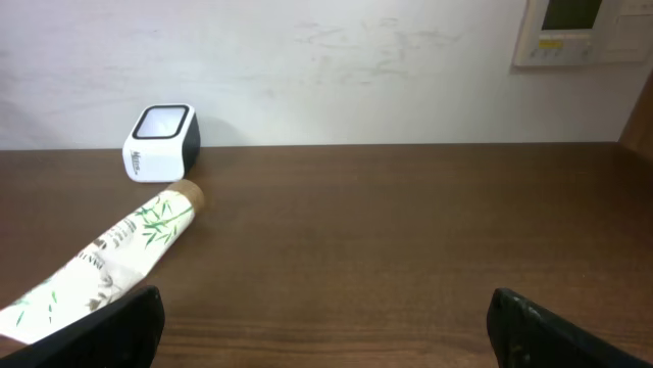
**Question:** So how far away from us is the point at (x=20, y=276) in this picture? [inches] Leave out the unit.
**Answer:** 13.4

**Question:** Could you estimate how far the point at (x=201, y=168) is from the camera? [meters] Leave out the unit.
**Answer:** 0.557

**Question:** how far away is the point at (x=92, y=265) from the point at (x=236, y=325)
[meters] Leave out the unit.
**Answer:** 0.136

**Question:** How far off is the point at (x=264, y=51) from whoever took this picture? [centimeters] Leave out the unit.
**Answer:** 55.4

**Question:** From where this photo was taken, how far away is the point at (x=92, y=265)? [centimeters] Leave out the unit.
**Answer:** 28.6

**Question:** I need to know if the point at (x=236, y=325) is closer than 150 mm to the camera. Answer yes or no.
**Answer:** no

